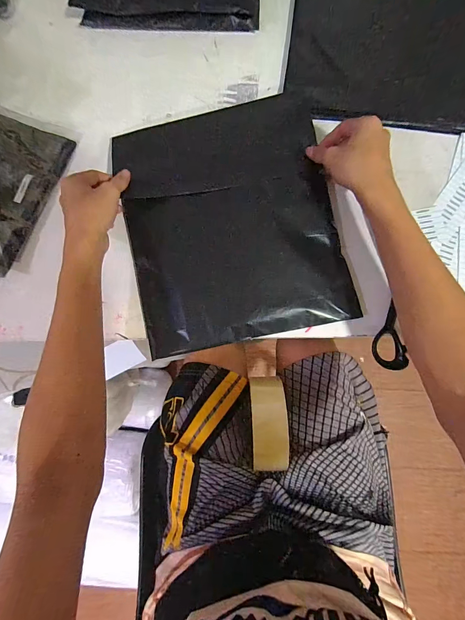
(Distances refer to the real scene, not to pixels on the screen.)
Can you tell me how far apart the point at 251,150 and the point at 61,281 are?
0.940 ft

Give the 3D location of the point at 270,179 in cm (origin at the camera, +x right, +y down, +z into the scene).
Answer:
(5.0, -17.3, 40.5)

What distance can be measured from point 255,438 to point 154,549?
24.1cm

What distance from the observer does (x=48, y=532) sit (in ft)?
0.792

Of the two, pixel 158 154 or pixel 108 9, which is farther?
pixel 108 9

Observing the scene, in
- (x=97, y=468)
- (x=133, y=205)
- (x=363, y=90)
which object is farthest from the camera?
(x=363, y=90)

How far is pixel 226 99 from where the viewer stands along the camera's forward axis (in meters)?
0.449

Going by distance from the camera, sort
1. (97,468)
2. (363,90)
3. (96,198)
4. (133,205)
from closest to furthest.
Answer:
(97,468) → (96,198) → (133,205) → (363,90)

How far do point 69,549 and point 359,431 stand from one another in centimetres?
36.4

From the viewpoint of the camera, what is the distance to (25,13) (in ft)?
1.555

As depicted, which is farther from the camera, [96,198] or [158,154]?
[158,154]

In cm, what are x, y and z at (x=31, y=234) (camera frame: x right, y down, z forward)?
(-27.7, -10.4, 41.8)

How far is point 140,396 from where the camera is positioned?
101.5cm

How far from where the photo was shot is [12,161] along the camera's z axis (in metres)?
0.406

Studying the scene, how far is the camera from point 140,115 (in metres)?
0.452

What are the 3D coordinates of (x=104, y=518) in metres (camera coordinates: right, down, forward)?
(-0.425, 0.691, 1.012)

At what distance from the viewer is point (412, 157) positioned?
0.434m

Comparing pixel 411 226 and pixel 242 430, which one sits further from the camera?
pixel 242 430

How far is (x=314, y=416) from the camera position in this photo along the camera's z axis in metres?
0.445

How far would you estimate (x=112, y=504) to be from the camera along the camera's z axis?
40.48 inches

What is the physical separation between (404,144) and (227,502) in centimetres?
56.1

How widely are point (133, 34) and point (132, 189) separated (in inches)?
11.02

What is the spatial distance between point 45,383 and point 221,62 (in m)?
0.498
